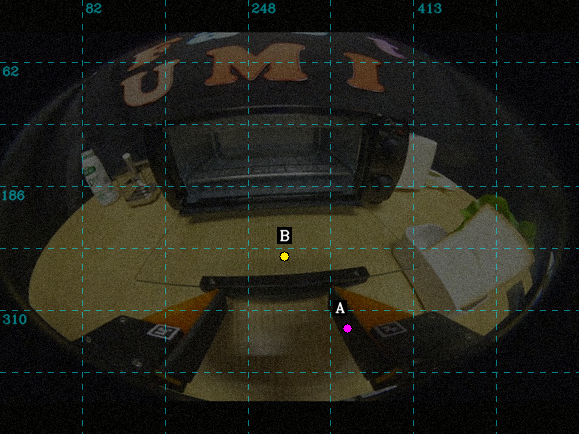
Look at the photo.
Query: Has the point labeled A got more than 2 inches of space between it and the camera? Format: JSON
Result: {"value": true}
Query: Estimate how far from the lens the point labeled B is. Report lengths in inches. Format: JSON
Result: {"value_in": 9.3}
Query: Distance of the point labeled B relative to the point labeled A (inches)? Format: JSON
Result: {"value_in": 5.6}
